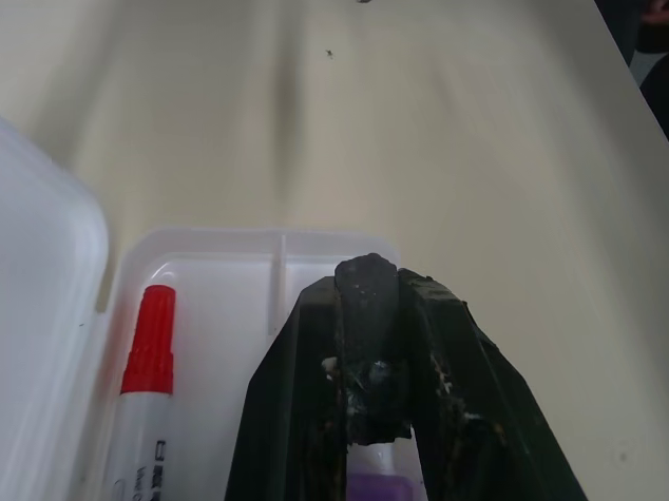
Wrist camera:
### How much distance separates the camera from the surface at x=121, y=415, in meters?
0.108m

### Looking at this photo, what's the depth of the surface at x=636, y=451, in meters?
0.126m

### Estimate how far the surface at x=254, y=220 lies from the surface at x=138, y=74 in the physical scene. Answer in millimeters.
96mm

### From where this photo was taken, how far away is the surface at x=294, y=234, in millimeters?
146mm

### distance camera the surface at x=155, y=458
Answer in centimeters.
10.6cm

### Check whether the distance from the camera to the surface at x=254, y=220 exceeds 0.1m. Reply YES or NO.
YES

